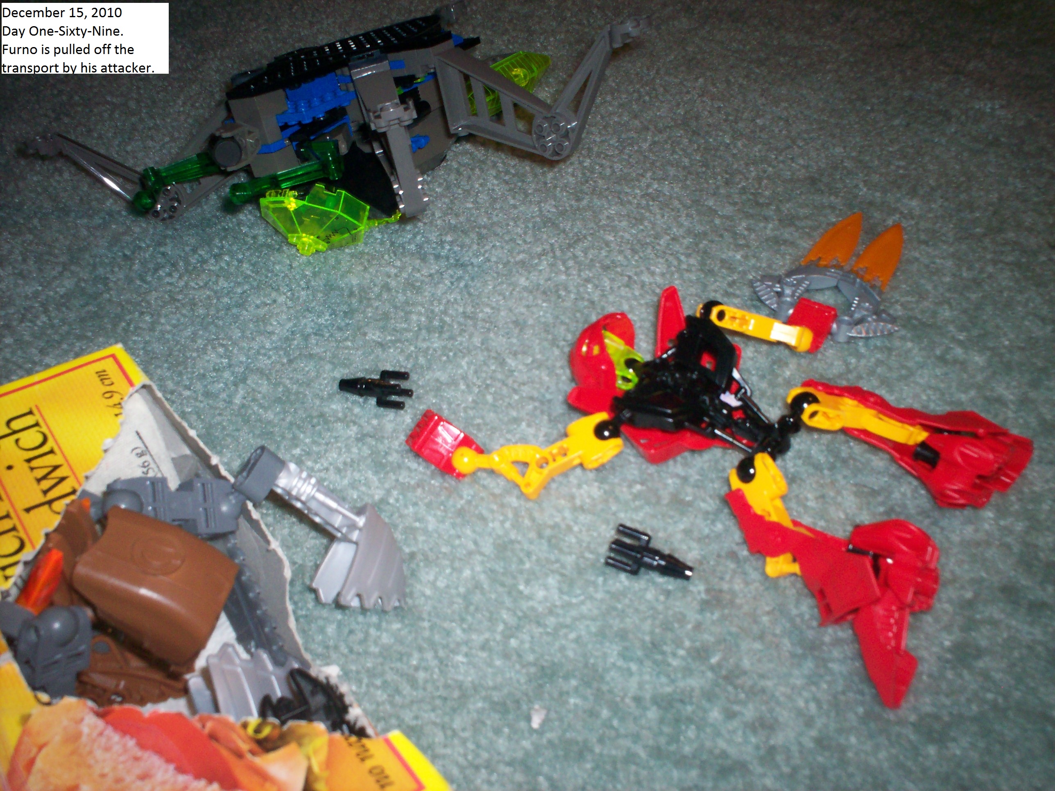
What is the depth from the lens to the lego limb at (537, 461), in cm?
41.5
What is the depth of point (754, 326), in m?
0.429
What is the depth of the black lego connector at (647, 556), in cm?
37.0
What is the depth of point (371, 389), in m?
0.467
